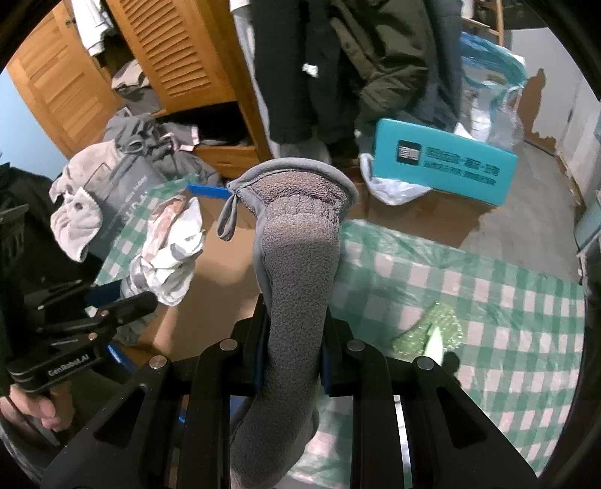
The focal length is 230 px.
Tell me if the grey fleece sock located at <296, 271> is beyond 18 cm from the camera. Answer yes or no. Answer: No
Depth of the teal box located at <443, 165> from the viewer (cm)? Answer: 39.1 cm
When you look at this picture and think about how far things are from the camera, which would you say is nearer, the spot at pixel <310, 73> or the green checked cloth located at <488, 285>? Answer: The green checked cloth located at <488, 285>
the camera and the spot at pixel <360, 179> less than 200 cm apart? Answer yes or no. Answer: Yes
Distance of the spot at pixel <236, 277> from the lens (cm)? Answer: 38.1 cm
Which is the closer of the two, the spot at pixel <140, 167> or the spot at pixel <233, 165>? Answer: The spot at pixel <140, 167>
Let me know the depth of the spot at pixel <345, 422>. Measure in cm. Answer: 23.2 cm
